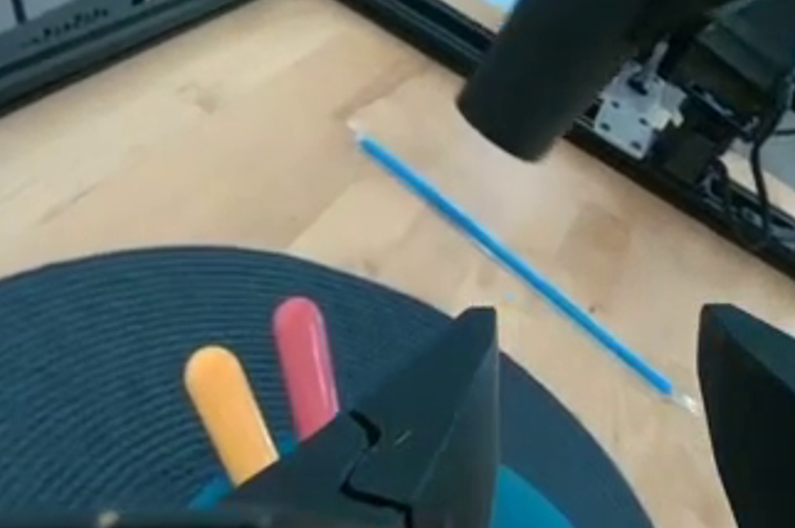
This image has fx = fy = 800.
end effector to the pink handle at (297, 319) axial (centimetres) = 15
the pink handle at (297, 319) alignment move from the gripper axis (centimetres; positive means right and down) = (-9, 8)
